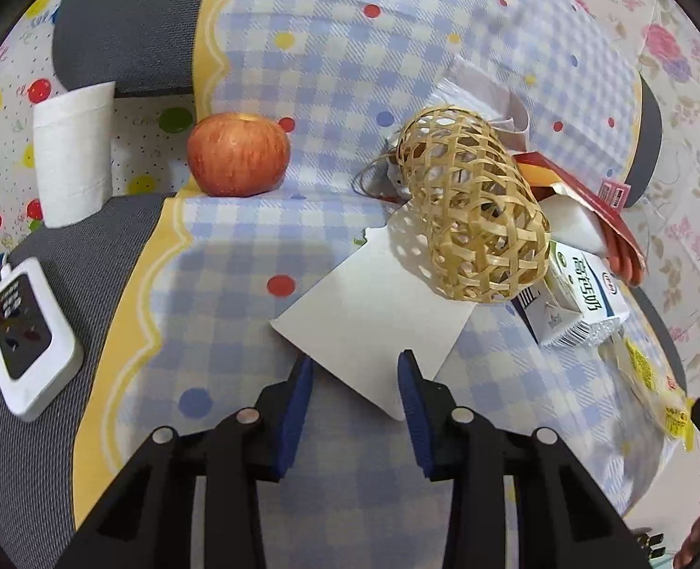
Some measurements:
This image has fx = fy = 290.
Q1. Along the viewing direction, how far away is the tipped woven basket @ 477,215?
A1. 12.2 cm

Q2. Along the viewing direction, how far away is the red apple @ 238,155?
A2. 17.2 cm

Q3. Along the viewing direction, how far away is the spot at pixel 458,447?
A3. 6.4 cm

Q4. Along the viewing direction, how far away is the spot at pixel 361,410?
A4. 11.3 cm

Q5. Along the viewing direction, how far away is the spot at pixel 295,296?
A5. 14.9 cm

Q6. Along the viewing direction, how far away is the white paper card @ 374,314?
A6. 14.1 cm

